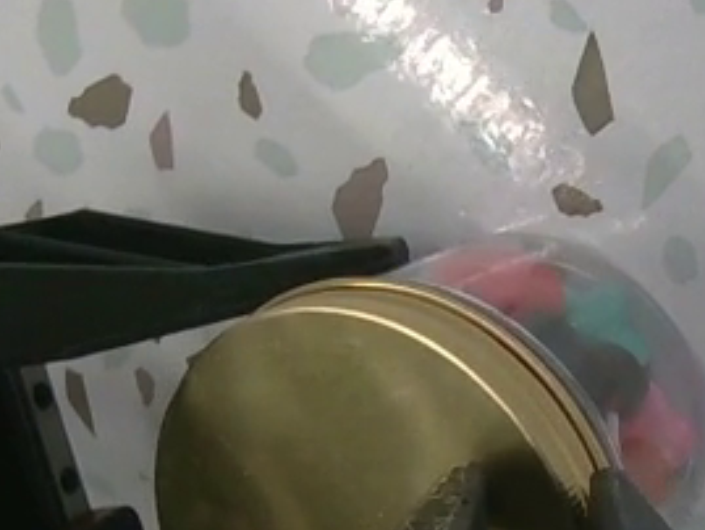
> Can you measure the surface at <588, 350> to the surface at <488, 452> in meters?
0.031 m
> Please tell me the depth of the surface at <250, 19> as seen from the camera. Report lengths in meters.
0.238 m
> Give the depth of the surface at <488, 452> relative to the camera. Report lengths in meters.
0.146 m
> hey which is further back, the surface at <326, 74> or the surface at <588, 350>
the surface at <326, 74>
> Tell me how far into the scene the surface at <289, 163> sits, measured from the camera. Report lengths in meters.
0.240 m
